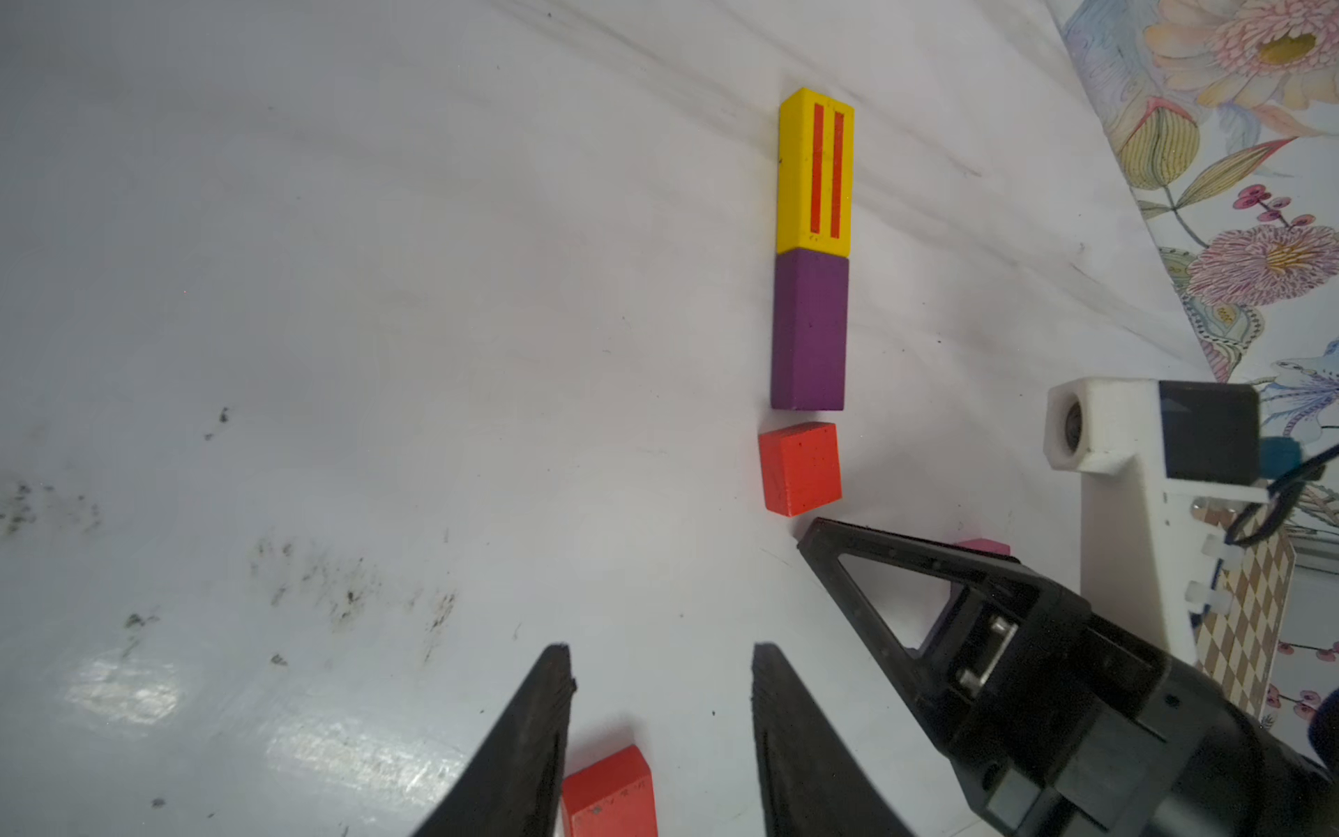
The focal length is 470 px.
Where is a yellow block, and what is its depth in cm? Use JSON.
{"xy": [816, 117], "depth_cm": 18.3}
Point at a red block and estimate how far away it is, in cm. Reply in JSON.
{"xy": [802, 469], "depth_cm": 18.5}
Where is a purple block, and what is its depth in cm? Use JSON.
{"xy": [806, 312], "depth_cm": 18.4}
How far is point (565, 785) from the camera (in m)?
0.16
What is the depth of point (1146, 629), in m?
0.15
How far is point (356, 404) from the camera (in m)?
0.13
